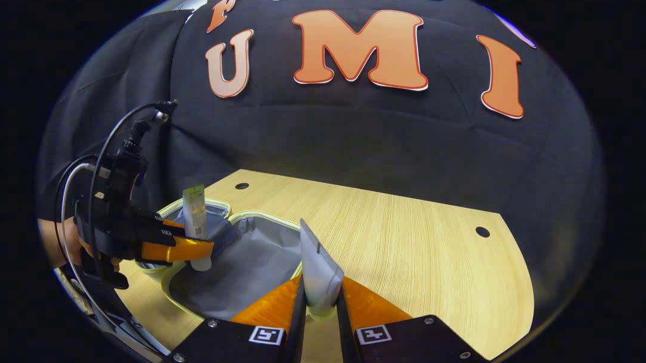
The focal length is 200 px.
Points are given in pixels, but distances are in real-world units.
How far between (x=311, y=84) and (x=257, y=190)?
43.6 centimetres

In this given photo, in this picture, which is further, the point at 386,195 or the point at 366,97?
the point at 386,195

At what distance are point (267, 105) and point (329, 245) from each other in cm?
52.1

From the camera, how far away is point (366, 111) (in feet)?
1.61

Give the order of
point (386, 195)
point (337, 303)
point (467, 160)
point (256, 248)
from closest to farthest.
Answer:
point (337, 303), point (256, 248), point (467, 160), point (386, 195)

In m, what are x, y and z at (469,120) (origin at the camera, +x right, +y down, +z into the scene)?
(0.390, -0.194, 0.380)

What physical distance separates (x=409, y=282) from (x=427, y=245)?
0.14m

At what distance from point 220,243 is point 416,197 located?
1.938ft

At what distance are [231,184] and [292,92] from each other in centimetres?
44.8

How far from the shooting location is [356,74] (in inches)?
17.09

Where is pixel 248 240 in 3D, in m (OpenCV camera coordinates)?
(-0.176, 0.156, 0.417)

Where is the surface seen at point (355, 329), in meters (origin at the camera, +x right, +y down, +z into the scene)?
(0.016, 0.078, 0.065)

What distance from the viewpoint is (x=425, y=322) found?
5.7cm

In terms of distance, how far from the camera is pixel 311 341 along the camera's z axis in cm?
20.2

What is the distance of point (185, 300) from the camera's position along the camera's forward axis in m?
0.23

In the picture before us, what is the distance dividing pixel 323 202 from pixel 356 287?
476mm

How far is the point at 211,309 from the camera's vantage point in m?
0.23

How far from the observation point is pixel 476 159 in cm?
42.8

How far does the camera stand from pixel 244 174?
773 mm

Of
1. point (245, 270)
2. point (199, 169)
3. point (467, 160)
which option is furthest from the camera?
point (199, 169)

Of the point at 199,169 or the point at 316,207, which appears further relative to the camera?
the point at 199,169

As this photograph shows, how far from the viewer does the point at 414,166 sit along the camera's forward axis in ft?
1.74

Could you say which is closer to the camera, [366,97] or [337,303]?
[337,303]
